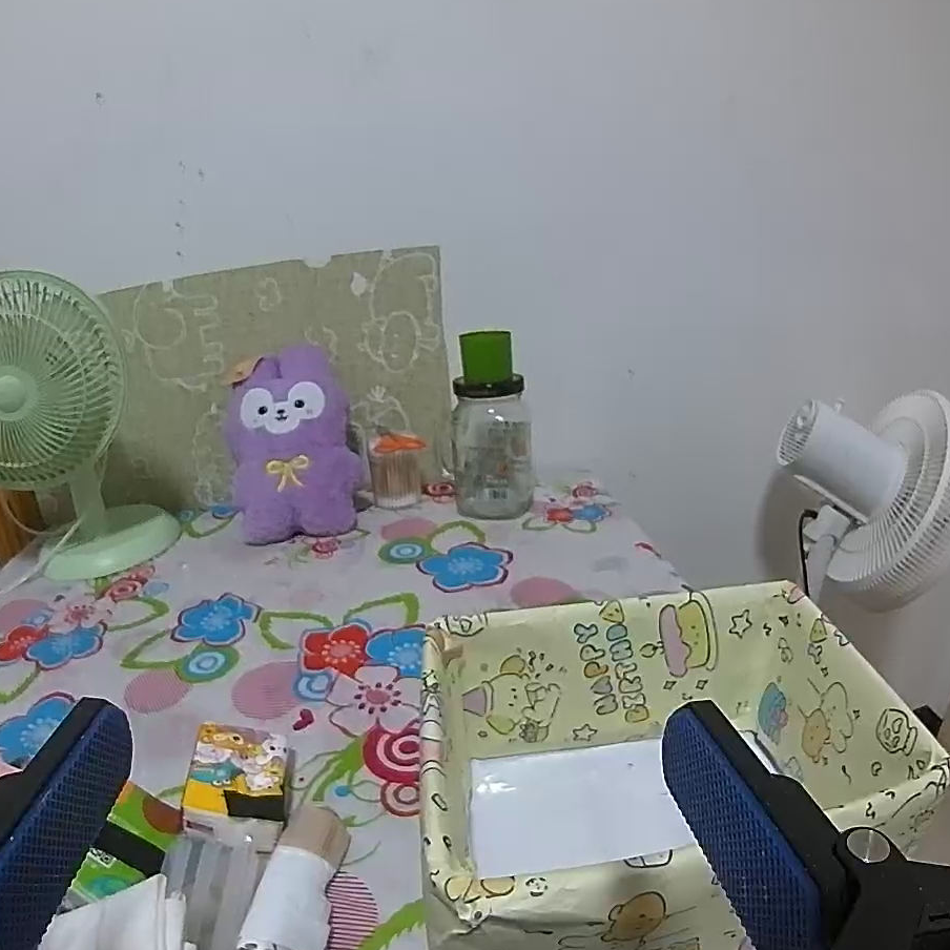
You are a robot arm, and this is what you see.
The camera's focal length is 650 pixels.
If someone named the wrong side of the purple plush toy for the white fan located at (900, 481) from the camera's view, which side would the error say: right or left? left
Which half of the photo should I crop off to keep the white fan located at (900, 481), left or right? left
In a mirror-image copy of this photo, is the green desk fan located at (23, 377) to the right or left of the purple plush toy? right
